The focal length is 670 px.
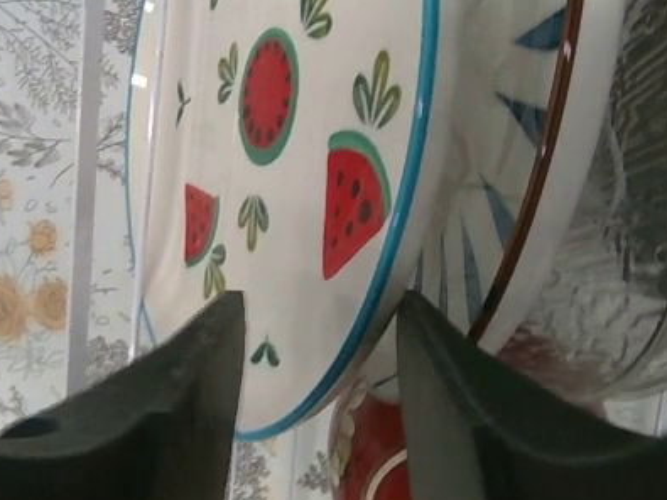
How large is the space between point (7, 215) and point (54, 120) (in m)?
0.07

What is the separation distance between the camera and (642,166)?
18.3 centimetres

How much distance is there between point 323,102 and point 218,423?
0.295 ft

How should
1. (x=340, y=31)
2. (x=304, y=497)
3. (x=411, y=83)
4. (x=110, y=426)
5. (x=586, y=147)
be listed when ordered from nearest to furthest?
(x=110, y=426) < (x=586, y=147) < (x=411, y=83) < (x=340, y=31) < (x=304, y=497)

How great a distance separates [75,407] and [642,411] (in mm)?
262

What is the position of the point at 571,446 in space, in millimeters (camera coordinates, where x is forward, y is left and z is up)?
(68, -24, -20)

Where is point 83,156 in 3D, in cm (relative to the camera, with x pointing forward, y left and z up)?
(35.4, 13.5, 5.1)

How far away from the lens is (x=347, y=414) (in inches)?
10.00

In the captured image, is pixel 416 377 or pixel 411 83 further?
pixel 411 83

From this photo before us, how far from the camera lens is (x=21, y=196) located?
0.38 metres

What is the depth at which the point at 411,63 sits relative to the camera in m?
0.14

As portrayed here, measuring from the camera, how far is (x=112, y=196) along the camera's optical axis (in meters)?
0.35

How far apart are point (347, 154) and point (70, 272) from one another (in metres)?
0.26

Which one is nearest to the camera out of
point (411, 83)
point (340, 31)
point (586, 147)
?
point (586, 147)

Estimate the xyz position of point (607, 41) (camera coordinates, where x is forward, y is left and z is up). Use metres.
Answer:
(0.105, -0.044, 0.033)

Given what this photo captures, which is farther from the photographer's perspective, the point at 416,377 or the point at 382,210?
the point at 382,210

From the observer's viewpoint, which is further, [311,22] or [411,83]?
[311,22]

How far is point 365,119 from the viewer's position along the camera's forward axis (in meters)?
0.15

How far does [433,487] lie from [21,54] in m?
0.36

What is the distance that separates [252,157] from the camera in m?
0.20

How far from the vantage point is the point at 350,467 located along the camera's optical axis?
0.795 ft

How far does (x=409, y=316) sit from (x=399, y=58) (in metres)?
0.06

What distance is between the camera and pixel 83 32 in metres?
0.35
